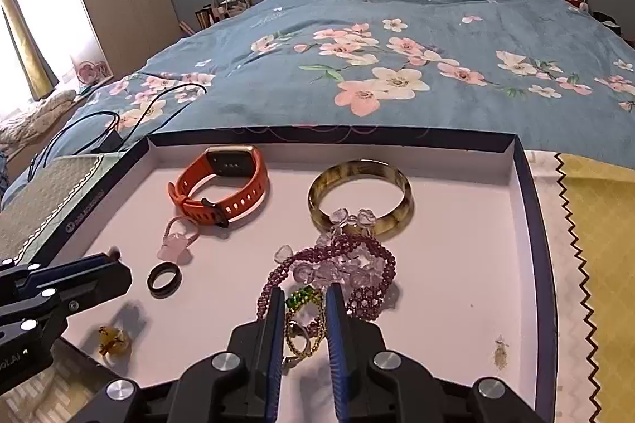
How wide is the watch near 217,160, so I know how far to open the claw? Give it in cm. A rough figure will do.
6 centimeters
